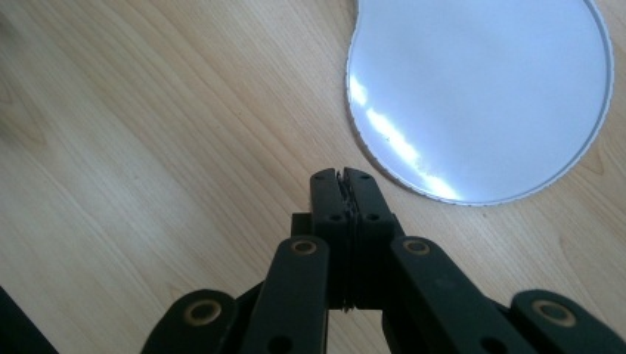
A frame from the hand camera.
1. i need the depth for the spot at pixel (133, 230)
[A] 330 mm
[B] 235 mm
[B]
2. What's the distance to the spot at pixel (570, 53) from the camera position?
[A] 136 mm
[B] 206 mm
[B]
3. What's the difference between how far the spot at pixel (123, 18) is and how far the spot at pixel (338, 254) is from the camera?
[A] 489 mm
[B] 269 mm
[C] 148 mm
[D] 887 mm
[C]
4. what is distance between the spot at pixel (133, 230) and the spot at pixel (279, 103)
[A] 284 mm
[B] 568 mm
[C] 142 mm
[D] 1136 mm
[C]
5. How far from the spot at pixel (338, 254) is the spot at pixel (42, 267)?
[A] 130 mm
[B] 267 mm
[B]
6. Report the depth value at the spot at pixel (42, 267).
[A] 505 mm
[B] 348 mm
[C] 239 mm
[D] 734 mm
[C]
